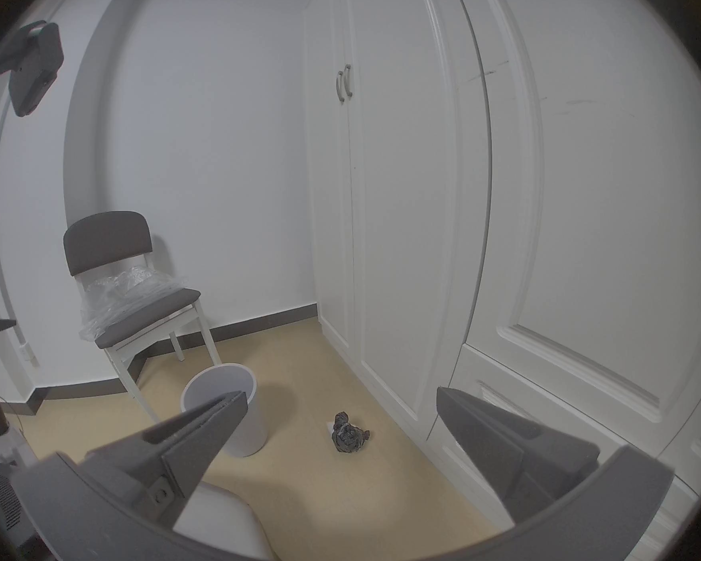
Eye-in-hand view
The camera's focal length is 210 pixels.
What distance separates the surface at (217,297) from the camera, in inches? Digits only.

39.0

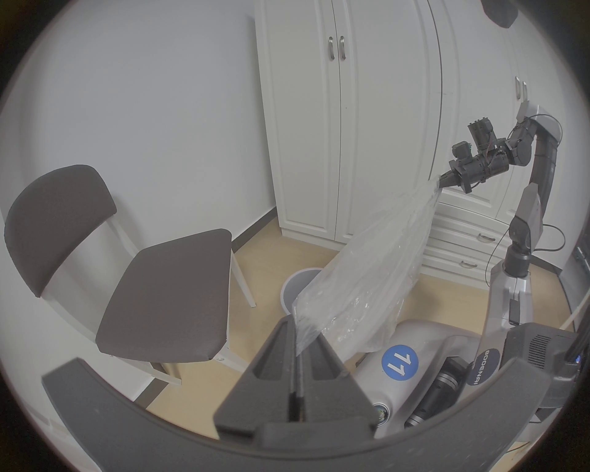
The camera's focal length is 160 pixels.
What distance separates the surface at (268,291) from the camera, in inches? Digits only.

31.4

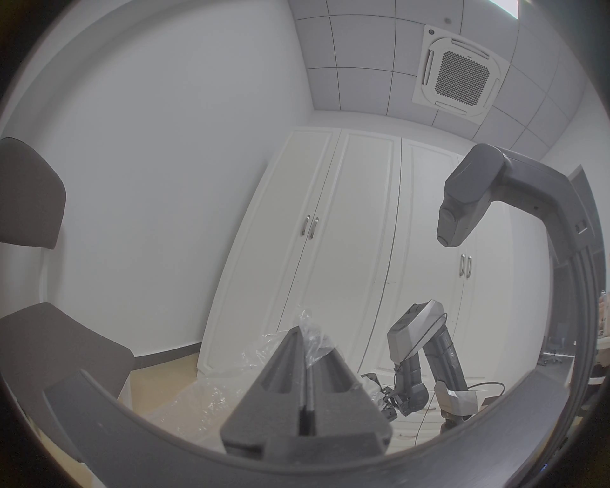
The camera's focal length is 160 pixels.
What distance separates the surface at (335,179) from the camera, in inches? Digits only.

33.3

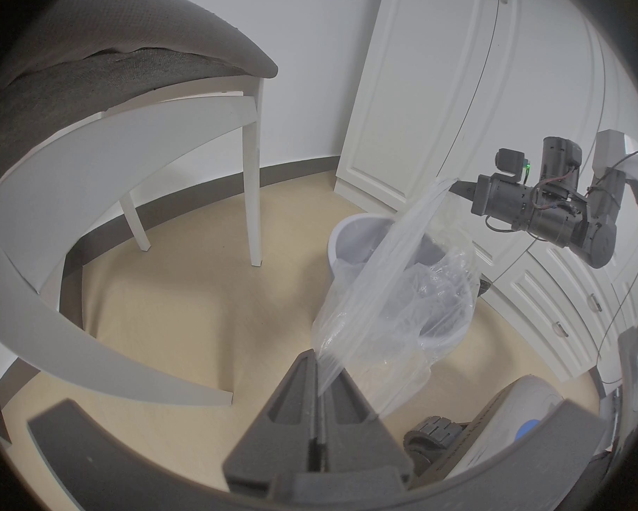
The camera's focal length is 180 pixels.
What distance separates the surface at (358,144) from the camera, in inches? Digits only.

26.1

